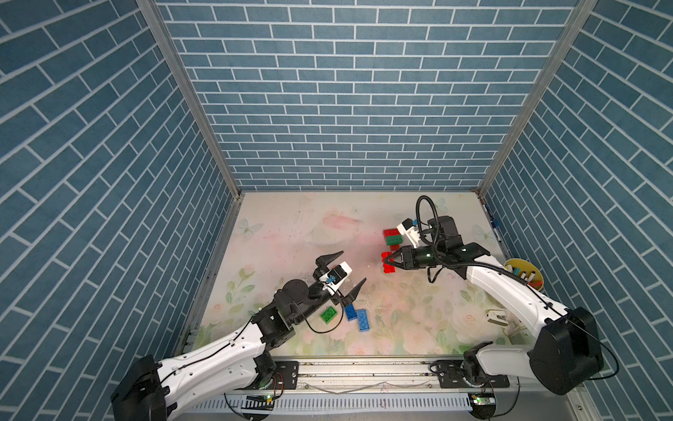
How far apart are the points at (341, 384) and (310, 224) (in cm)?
60.2
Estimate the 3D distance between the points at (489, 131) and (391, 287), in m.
0.724
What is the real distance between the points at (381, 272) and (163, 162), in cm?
80.0
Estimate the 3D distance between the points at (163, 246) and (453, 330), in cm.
94.7
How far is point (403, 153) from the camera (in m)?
1.106
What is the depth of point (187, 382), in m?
0.443
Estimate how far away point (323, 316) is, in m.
0.849
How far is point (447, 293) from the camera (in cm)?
92.1
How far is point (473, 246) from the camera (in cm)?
62.0
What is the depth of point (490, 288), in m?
0.543
